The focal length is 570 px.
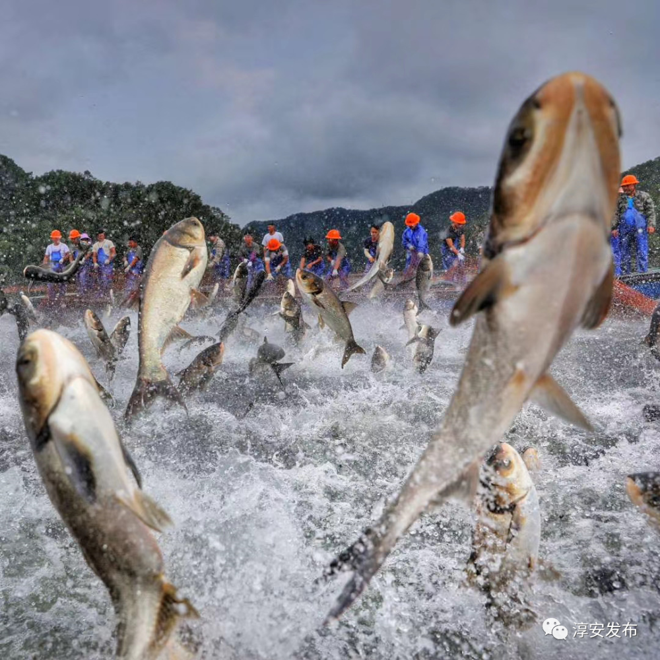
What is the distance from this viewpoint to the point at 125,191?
48.7 metres

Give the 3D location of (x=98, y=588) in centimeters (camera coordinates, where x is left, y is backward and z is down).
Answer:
(158, -392, 176)

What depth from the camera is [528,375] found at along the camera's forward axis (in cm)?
201

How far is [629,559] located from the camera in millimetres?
4008

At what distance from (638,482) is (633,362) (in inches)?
287

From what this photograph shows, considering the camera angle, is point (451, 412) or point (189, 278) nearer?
point (451, 412)

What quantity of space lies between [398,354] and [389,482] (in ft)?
20.2

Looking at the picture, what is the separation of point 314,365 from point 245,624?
24.0ft

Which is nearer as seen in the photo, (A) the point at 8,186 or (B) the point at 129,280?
(B) the point at 129,280

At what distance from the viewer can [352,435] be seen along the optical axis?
6.74 metres

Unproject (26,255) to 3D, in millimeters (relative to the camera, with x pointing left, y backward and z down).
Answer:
(17643, -33406, -4358)

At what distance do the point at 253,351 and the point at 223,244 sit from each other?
24.6ft

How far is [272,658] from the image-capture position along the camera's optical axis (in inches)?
126

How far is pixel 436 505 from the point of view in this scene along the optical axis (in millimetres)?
2074

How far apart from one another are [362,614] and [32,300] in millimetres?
15997

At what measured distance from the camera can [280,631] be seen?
11.3 feet

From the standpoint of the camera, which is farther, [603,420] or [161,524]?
[603,420]

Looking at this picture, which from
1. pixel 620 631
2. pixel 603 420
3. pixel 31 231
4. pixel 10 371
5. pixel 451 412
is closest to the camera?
pixel 451 412

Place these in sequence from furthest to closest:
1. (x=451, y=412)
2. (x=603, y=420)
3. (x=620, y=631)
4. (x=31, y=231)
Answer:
(x=31, y=231) > (x=603, y=420) > (x=620, y=631) > (x=451, y=412)

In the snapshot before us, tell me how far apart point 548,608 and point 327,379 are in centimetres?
648

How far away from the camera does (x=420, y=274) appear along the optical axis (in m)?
11.6

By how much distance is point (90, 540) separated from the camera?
90.4 inches

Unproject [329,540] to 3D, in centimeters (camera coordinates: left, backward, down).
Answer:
(0, -450, 165)
